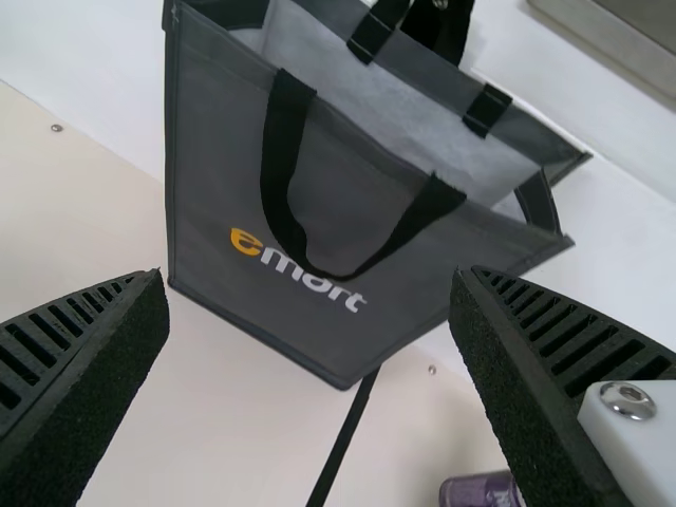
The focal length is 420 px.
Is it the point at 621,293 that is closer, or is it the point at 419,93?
the point at 419,93

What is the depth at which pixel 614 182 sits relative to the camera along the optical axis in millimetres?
368

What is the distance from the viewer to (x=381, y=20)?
0.33 meters

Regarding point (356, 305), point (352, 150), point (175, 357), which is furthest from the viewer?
point (175, 357)

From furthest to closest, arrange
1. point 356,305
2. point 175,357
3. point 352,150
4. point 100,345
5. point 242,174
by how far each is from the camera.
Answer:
point 175,357
point 356,305
point 242,174
point 352,150
point 100,345

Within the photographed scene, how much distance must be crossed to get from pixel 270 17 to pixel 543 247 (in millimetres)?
287

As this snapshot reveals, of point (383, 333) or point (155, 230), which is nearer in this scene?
point (383, 333)

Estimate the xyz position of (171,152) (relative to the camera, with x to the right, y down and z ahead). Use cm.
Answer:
(-14.1, -8.5, 35.0)

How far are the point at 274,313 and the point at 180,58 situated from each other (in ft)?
1.01

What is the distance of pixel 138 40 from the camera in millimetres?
484

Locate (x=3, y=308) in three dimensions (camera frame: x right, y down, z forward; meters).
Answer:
(-0.394, 0.066, 0.483)

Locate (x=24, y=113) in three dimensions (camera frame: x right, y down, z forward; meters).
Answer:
(-0.481, -0.213, 0.628)

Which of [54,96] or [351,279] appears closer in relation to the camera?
[351,279]

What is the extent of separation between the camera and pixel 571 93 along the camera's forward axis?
0.48 meters

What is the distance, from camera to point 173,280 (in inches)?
21.63

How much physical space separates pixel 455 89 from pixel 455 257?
0.14 meters

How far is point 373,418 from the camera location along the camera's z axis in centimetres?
57.7

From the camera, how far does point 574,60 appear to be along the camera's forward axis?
0.46m

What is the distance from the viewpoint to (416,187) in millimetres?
272

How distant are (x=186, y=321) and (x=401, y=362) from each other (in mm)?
323

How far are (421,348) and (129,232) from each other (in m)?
0.47

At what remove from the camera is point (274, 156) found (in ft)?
0.95

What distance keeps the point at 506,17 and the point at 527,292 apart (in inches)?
18.38
